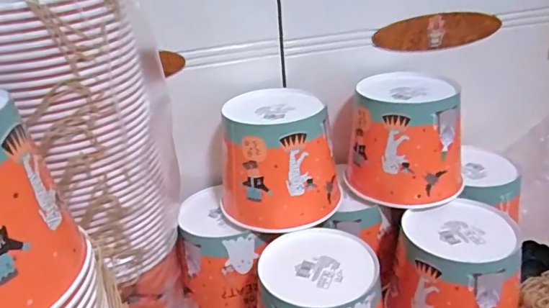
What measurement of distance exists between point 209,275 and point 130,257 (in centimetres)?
12.4

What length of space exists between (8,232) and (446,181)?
479 millimetres

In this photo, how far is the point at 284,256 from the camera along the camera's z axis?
50.9 centimetres

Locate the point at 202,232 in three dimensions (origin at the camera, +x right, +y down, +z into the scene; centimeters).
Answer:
(-9.2, 10.0, 56.7)

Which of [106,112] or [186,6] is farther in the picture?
[186,6]

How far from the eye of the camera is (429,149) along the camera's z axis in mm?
544

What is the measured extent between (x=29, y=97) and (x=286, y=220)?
0.303m

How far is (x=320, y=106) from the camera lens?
0.556 metres

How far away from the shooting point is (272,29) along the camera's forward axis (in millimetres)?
598

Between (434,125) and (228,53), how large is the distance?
28.4 centimetres

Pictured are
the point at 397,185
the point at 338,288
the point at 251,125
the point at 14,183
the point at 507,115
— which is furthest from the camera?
the point at 507,115

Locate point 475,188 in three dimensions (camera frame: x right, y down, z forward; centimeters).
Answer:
(27.5, 4.7, 60.8)

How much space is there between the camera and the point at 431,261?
1.606ft

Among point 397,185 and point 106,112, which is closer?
point 106,112

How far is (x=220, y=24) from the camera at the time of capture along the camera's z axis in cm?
59.3

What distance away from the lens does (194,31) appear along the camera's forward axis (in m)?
0.588

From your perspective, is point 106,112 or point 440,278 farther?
point 440,278

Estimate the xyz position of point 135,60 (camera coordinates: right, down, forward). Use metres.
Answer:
(-0.142, -0.095, 0.452)

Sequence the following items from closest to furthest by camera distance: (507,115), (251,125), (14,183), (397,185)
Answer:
(14,183) < (251,125) < (397,185) < (507,115)

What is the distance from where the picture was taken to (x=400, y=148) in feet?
1.792

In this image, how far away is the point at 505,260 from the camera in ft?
1.579

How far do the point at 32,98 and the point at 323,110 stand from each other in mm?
305

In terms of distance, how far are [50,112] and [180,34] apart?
9.35 inches
